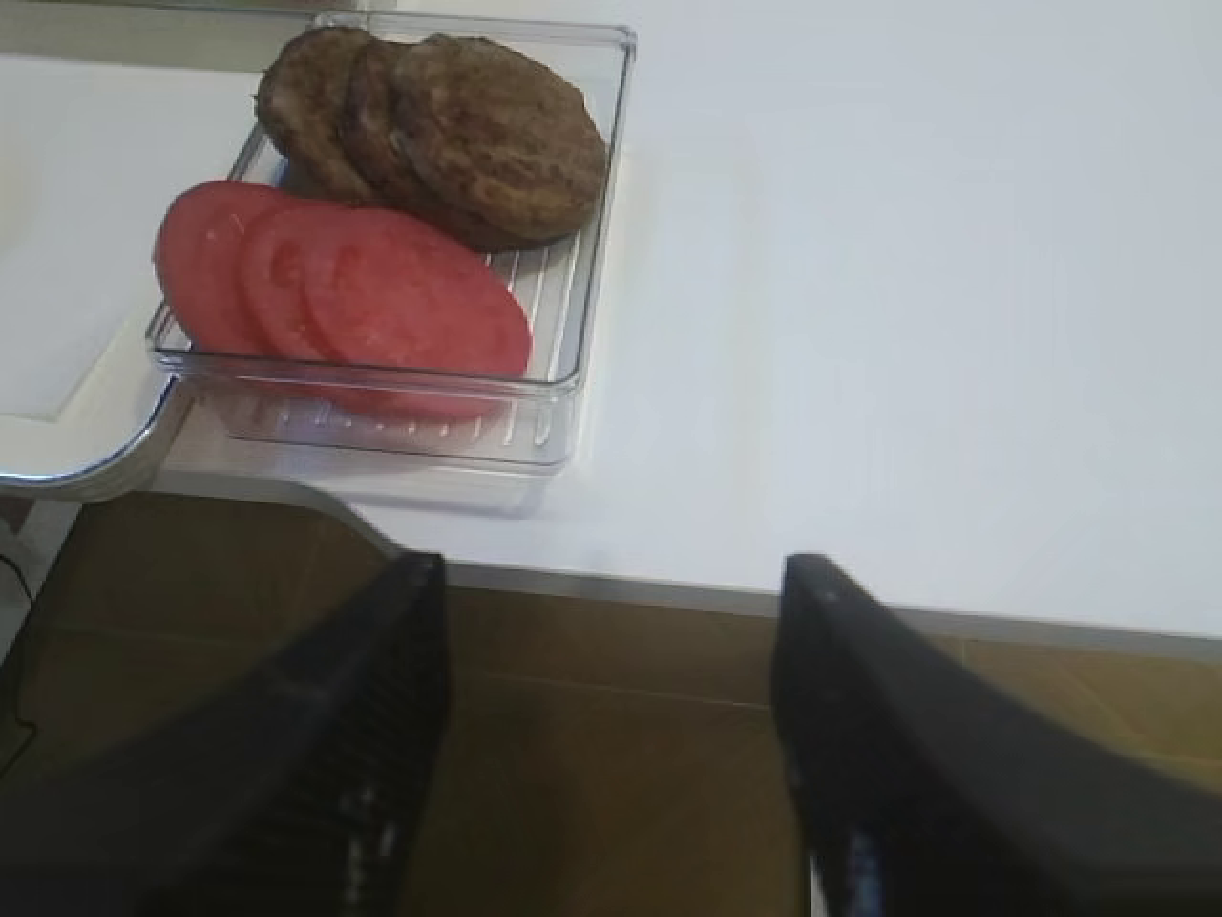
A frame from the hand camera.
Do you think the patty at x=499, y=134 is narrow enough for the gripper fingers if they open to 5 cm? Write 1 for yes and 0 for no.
0
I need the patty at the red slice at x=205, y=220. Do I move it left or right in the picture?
Left
